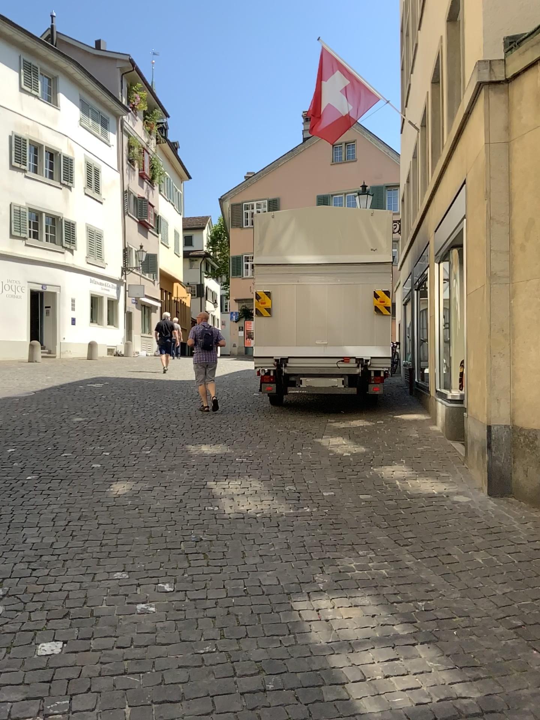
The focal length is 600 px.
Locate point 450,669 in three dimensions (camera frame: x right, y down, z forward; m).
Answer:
(0.79, 1.38, 2.65)

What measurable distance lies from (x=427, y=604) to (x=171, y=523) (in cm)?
199

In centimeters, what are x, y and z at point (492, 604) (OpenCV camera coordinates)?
(119, 133, 323)

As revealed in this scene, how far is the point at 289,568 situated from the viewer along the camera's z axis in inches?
145

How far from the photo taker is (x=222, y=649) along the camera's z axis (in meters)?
2.77

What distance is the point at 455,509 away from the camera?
15.4 feet

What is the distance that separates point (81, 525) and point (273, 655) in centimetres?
213

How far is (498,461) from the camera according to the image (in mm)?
4914

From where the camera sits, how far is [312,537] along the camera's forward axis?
4188mm

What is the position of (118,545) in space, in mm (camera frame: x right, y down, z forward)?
(-1018, 1249, 3984)

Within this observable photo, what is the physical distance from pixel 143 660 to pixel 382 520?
232 cm

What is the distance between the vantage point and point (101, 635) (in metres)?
2.87

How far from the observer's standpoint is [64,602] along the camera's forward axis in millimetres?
3191

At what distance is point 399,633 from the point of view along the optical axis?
2.95 metres

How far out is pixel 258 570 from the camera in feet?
11.9
